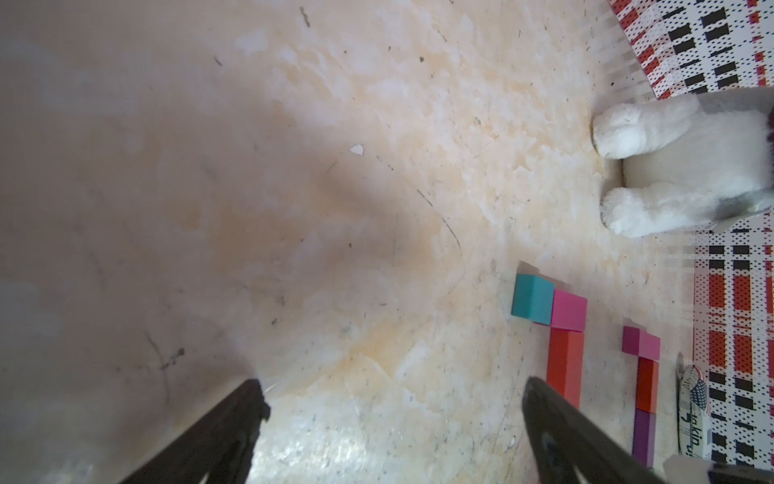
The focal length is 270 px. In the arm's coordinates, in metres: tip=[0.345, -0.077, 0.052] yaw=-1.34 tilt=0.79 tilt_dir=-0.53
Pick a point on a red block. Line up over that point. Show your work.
Red block: pixel (565, 347)
Going straight down, the gripper lands at: (342, 359)
Offset right in the picture ≈ 0.193 m
Offset up in the picture ≈ -0.024 m (measured parallel to the ground, though from here the point appears above the landing spot)
Picture right, in the arm's axes = (cos(yaw), sin(yaw)) = (cos(-1.34), sin(-1.34)) = (0.229, -0.973)
Picture up, in the arm's axes = (-sin(yaw), cos(yaw)) = (0.973, 0.229)
Move = offset right · picture right + offset up · picture up = 0.193 · (0.229, -0.973) + (-0.024) · (0.973, 0.229) = (0.021, -0.193) m
Target = tip + move = (0.345, -0.077) + (0.021, -0.193) = (0.366, -0.270) m
Length of the move = √(0.021² + (-0.193)²) = 0.194 m
Lined up already (within 0.02 m)? 0.194 ≥ 0.02, so no
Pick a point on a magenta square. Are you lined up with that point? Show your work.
Magenta square: pixel (568, 316)
Going straight down, the gripper lands at: (342, 359)
Offset right in the picture ≈ 0.193 m
Offset up in the picture ≈ -0.001 m
Picture right, in the arm's axes = (cos(yaw), sin(yaw)) = (cos(-1.34), sin(-1.34)) = (0.229, -0.973)
Picture up, in the arm's axes = (-sin(yaw), cos(yaw)) = (0.973, 0.229)
Move = offset right · picture right + offset up · picture up = 0.193 · (0.229, -0.973) + (-0.001) · (0.973, 0.229) = (0.043, -0.188) m
Target = tip + move = (0.345, -0.077) + (0.043, -0.188) = (0.388, -0.265) m
Length of the move = √(0.043² + (-0.188)²) = 0.193 m
Lined up (within 0.02 m)? 0.193 ≥ 0.02, so no
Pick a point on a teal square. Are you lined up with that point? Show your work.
Teal square: pixel (533, 295)
Going straight down, the gripper lands at: (342, 359)
Offset right in the picture ≈ 0.140 m
Offset up in the picture ≈ 0.019 m
Picture right, in the arm's axes = (cos(yaw), sin(yaw)) = (cos(-1.34), sin(-1.34)) = (0.229, -0.973)
Picture up, in the arm's axes = (-sin(yaw), cos(yaw)) = (0.973, 0.229)
Move = offset right · picture right + offset up · picture up = 0.140 · (0.229, -0.973) + 0.019 · (0.973, 0.229) = (0.051, -0.132) m
Target = tip + move = (0.345, -0.077) + (0.051, -0.132) = (0.396, -0.209) m
Length of the move = √(0.051² + (-0.132)²) = 0.142 m
Lined up (within 0.02 m)? 0.142 ≥ 0.02, so no
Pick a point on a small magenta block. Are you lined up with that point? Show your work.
Small magenta block: pixel (641, 345)
Going straight down, the gripper lands at: (342, 359)
Offset right in the picture ≈ 0.375 m
Offset up in the picture ≈ -0.053 m (measured parallel to the ground, though from here the point appears above the landing spot)
Picture right, in the arm's axes = (cos(yaw), sin(yaw)) = (cos(-1.34), sin(-1.34)) = (0.229, -0.973)
Picture up, in the arm's axes = (-sin(yaw), cos(yaw)) = (0.973, 0.229)
Move = offset right · picture right + offset up · picture up = 0.375 · (0.229, -0.973) + (-0.053) · (0.973, 0.229) = (0.034, -0.377) m
Target = tip + move = (0.345, -0.077) + (0.034, -0.377) = (0.379, -0.454) m
Length of the move = √(0.034² + (-0.377)²) = 0.379 m
Lined up (within 0.02 m)? 0.379 ≥ 0.02, so no
